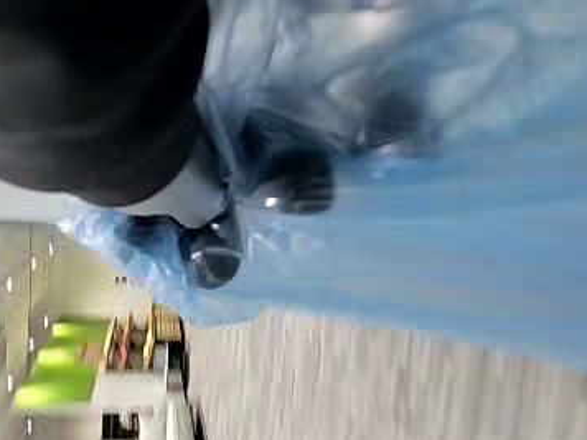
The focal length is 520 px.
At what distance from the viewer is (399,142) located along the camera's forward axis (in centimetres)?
17.6

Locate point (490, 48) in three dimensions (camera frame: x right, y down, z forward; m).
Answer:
(0.052, -0.047, 0.157)

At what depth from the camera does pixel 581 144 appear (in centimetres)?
16.9

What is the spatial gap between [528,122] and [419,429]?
119.4cm

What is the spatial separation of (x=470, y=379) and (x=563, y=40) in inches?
41.39

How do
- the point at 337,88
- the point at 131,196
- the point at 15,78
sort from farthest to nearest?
the point at 337,88, the point at 131,196, the point at 15,78

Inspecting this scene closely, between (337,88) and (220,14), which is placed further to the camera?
(337,88)

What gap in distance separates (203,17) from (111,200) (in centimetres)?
3.0

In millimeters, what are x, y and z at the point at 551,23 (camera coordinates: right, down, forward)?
(67, -53, 156)

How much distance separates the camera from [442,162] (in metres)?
0.179

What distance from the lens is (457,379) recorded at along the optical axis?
1143mm

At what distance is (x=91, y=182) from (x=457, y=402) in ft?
3.895

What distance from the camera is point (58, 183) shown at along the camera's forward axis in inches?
2.51

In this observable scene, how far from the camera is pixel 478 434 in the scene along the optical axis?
3.545 ft

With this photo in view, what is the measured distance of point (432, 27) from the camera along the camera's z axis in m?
0.146

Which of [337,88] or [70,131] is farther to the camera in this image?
[337,88]

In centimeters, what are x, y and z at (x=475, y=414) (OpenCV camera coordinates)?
(34.0, 37.4, 109.3)

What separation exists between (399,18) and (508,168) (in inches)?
2.65

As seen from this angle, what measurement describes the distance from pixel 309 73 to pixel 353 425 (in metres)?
1.504

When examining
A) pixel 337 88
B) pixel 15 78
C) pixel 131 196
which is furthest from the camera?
pixel 337 88

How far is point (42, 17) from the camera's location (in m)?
0.044

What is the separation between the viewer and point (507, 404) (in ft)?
3.373

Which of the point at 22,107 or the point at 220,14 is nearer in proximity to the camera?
the point at 22,107
